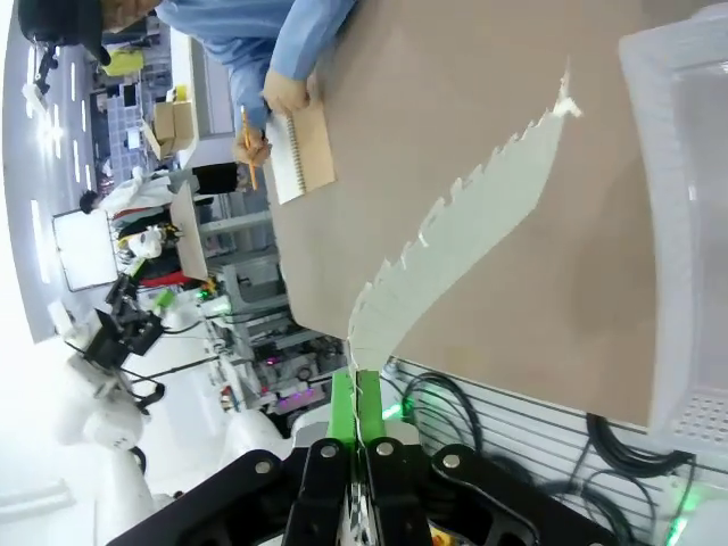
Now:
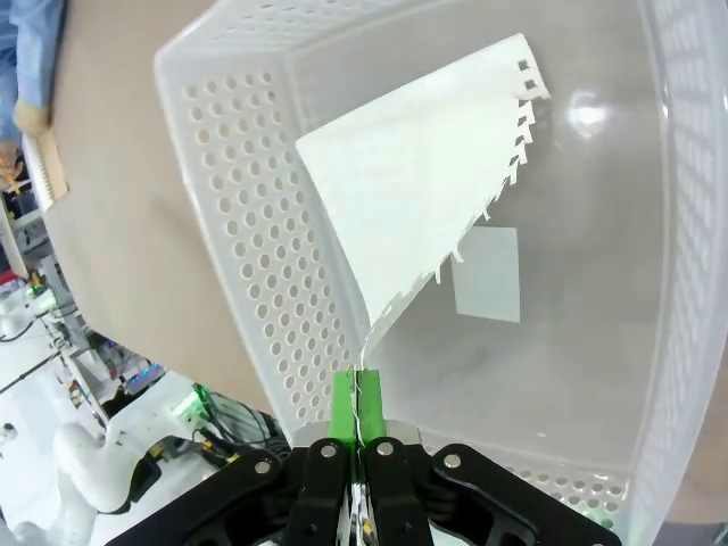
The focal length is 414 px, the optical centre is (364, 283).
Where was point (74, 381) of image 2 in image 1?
[228, 387]
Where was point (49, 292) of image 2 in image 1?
[224, 299]
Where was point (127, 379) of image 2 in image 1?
[282, 397]
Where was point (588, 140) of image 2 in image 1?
out of view
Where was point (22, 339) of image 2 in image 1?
[182, 336]
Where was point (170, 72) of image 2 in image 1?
[634, 56]
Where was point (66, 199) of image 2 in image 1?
[324, 190]
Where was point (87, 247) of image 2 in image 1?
[344, 237]
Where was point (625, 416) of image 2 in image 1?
out of view
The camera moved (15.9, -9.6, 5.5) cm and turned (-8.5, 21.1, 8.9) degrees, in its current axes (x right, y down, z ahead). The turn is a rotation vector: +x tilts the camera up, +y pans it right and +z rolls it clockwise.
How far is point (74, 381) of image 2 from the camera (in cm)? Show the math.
Same point in image 1: (228, 387)
Lens distortion: too large to triangulate
Depth ≈ 212.5 cm
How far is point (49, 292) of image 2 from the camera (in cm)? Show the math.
Same point in image 1: (224, 299)
Lens distortion: too large to triangulate
Depth ≈ 198.0 cm
